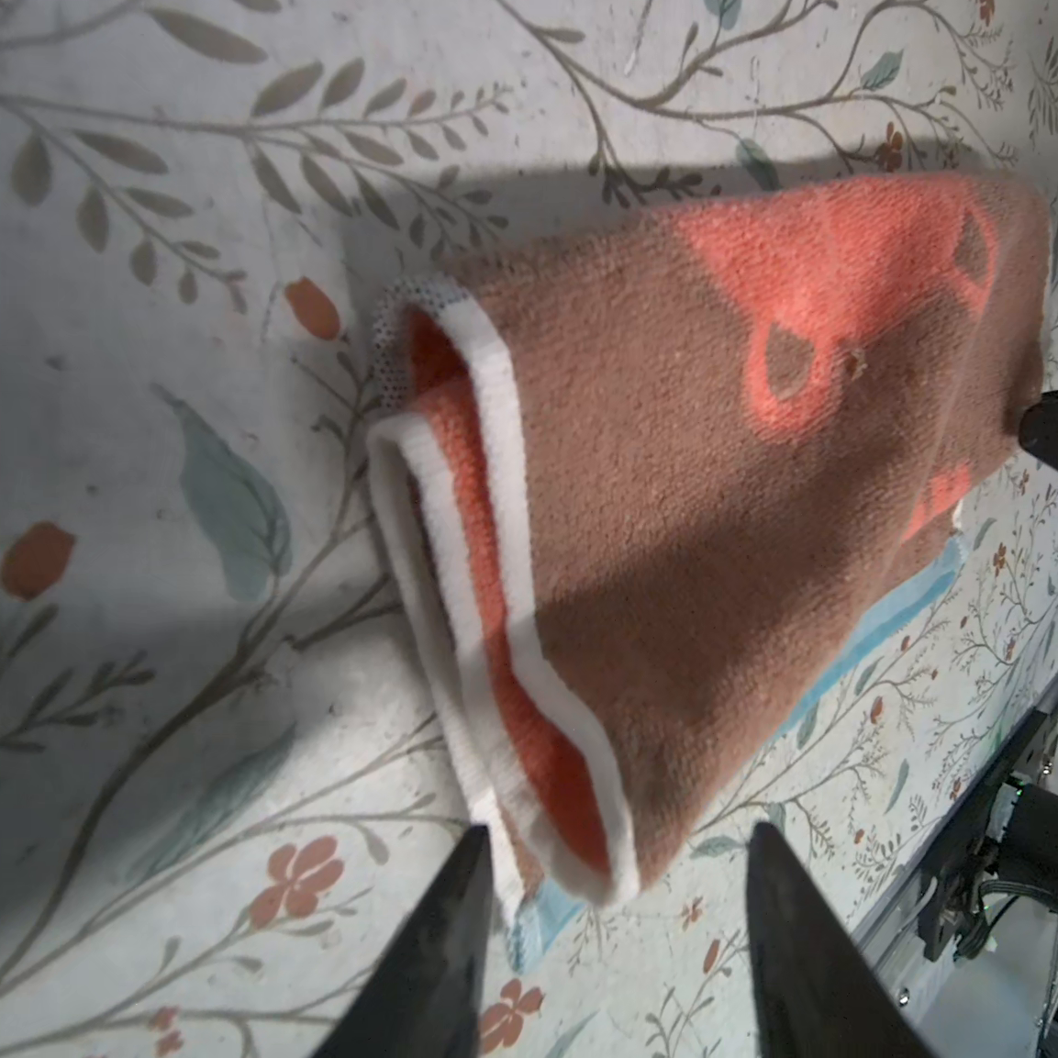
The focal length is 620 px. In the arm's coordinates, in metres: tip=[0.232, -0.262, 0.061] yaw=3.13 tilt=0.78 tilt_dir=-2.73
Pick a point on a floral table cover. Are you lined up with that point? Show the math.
Floral table cover: at (100, 815)
Going straight down, the gripper lands at: (523, 791)
Offset right in the picture ≈ -0.057 m
Offset up in the picture ≈ 0.009 m (measured parallel to the ground, though from here the point appears below the landing spot)
Picture right, in the arm's axes = (cos(yaw), sin(yaw)) = (cos(3.13), sin(3.13)) = (-1.000, 0.012)
Picture up, in the arm's axes = (-sin(yaw), cos(yaw)) = (-0.012, -1.000)
Move = offset right × picture right + offset up × picture up = -0.057 × (-1.000, 0.012) + 0.009 × (-0.012, -1.000) = (0.057, -0.010) m
New position = tip + move = (0.232, -0.262) + (0.057, -0.010) = (0.289, -0.272) m
Distance to move = √(0.057² + (-0.010)²) = 0.058 m
Lined up (within 0.02 m)? 0.058 ≥ 0.02, so no
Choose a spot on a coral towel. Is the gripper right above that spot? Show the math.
Coral towel: at (706, 406)
Going straight down, the gripper lands at: (523, 791)
Offset right in the picture ≈ 0.048 m
Offset up in the picture ≈ 0.064 m
Picture right, in the arm's axes = (cos(yaw), sin(yaw)) = (cos(3.13), sin(3.13)) = (-1.000, 0.012)
Picture up, in the arm's axes = (-sin(yaw), cos(yaw)) = (-0.012, -1.000)
Move = offset right × picture right + offset up × picture up = 0.048 × (-1.000, 0.012) + 0.064 × (-0.012, -1.000) = (-0.049, -0.063) m
New position = tip + move = (0.232, -0.262) + (-0.049, -0.063) = (0.183, -0.325) m
Distance to move = √((-0.049)² + (-0.063)²) = 0.080 m
Lined up (within 0.02 m)? 0.080 ≥ 0.02, so no
